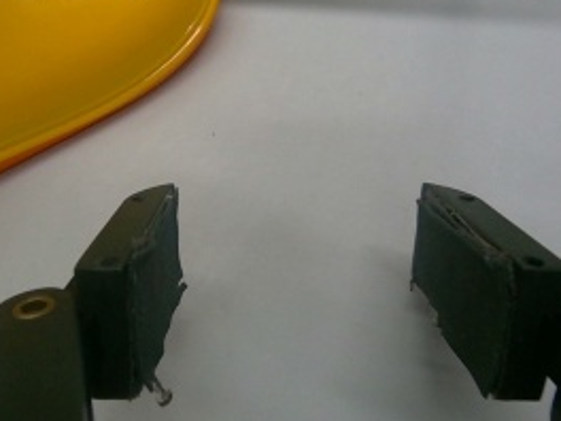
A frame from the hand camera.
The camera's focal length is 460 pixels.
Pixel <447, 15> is zero centimetres above the table.
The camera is eleven centimetres above the table.
